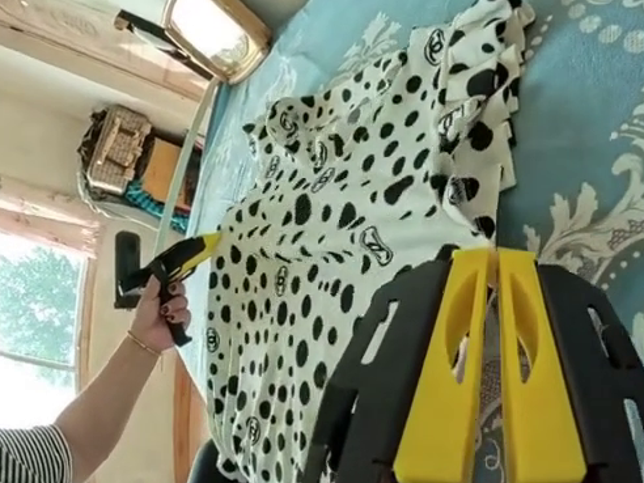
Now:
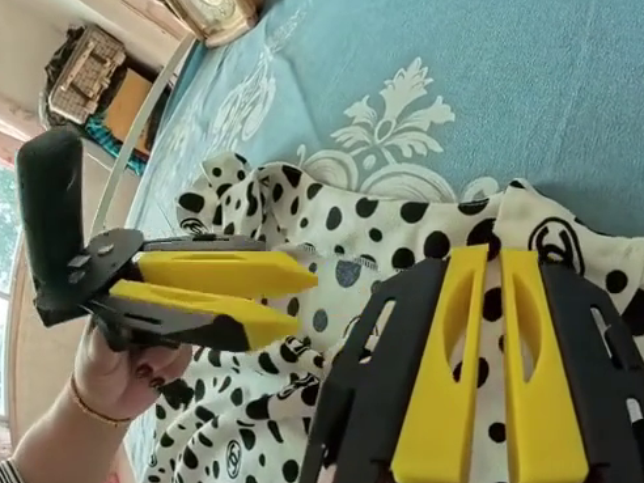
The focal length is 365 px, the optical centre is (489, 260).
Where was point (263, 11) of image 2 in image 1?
[273, 41]
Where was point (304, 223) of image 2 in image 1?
[328, 114]
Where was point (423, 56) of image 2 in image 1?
[382, 10]
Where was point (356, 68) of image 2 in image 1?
[347, 35]
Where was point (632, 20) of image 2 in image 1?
out of view
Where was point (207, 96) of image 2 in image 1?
[242, 113]
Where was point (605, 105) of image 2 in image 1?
out of view
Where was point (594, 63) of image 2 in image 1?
out of view
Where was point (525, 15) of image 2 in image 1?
out of view
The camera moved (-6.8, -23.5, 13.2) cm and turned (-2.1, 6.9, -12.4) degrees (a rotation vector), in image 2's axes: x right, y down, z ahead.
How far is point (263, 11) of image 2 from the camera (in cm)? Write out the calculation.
Match in image 1: (273, 41)
Lens distortion: too large to triangulate
Depth ≈ 59.7 cm
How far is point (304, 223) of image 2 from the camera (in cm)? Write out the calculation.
Match in image 1: (328, 114)
Lens distortion: too large to triangulate
Depth ≈ 28.9 cm
